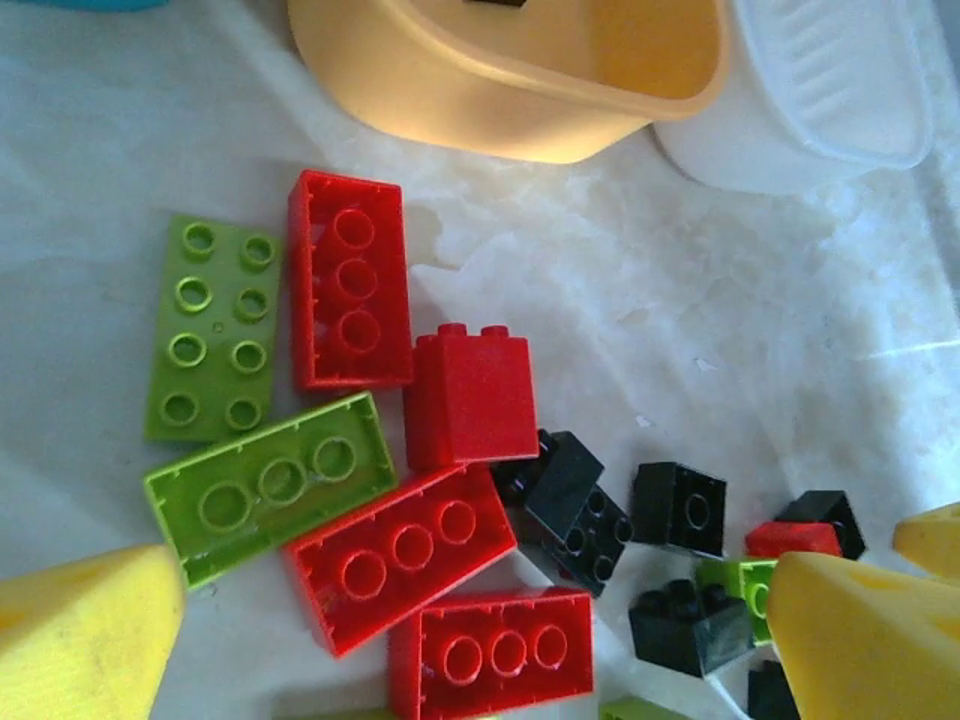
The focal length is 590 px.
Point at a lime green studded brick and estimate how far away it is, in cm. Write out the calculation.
Location: (212, 383)
Edges: (204, 440), (229, 226)
Apparent span = sqrt((229 - 204)**2 + (440 - 226)**2) = 215 px
Real span ~ 6.2 cm
Depth = focal length * real span / apparent span = 590 * 6.2 / 215 = 17.0 cm
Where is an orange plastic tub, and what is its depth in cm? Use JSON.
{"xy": [548, 81], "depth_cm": 17.0}
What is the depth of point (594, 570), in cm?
19.8
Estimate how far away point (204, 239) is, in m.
0.169
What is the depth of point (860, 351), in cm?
35.8
